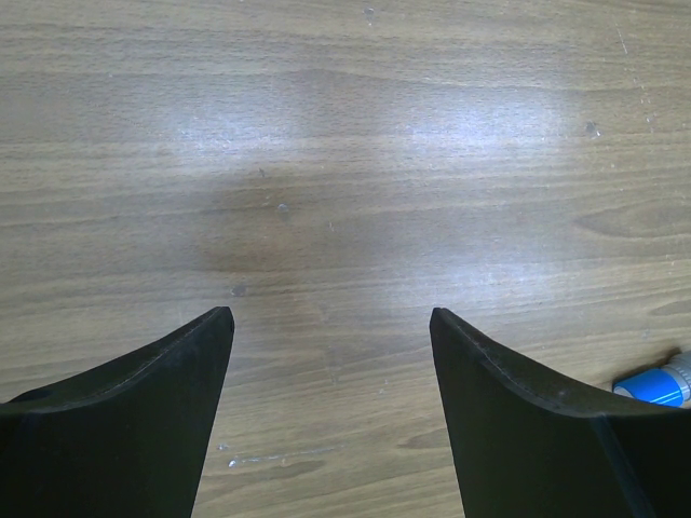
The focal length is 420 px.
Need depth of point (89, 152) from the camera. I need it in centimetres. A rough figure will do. Roughly 20 cm from the viewpoint.
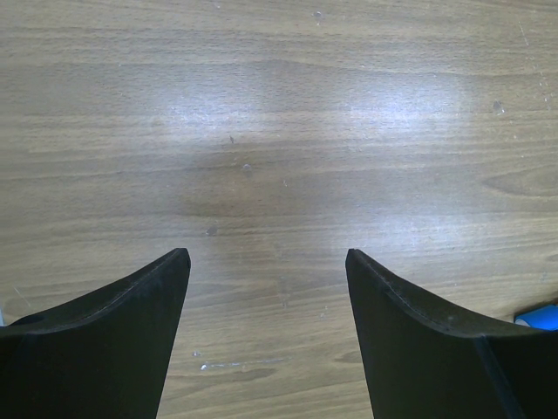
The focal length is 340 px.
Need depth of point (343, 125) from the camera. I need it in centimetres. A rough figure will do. Roughly 24 cm from the viewpoint.
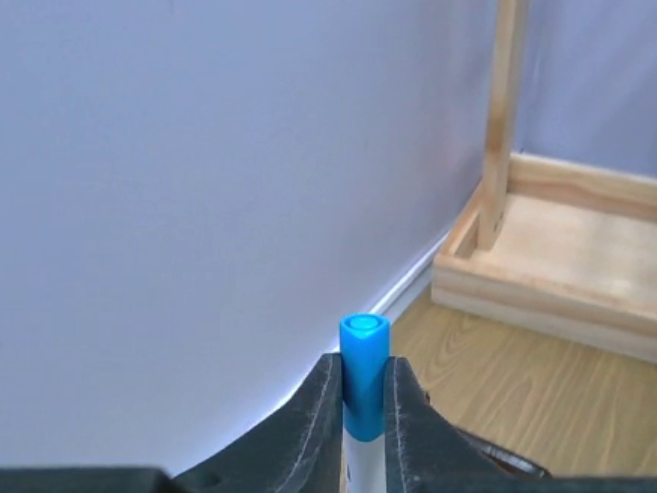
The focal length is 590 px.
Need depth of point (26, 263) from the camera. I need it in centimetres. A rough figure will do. Roughly 29 cm from the viewpoint.
